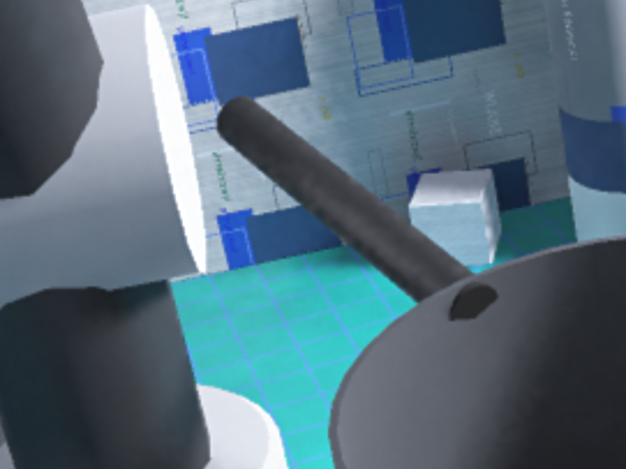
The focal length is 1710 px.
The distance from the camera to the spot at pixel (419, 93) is 87.9 centimetres.
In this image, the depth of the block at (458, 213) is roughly 85.1 centimetres.
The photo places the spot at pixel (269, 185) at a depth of 89.3 centimetres.
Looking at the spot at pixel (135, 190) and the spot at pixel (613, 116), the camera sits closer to the spot at pixel (135, 190).
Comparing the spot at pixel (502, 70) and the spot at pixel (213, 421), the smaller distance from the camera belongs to the spot at pixel (213, 421).
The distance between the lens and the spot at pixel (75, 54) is 56.1 centimetres.
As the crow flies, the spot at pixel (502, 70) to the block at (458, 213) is 8.3 centimetres.
